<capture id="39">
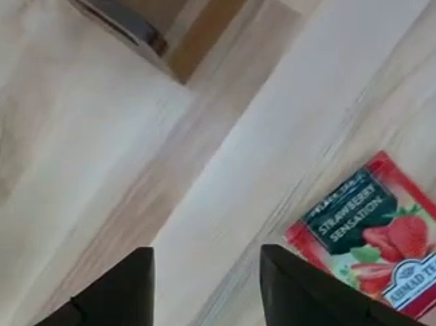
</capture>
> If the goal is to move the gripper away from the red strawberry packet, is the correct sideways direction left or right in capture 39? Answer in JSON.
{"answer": "left"}
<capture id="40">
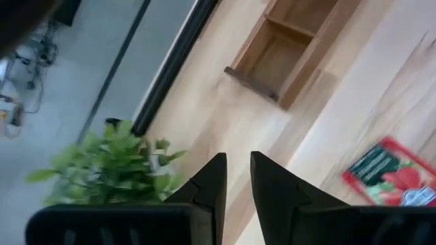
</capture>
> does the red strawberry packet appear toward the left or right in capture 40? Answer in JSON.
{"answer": "right"}
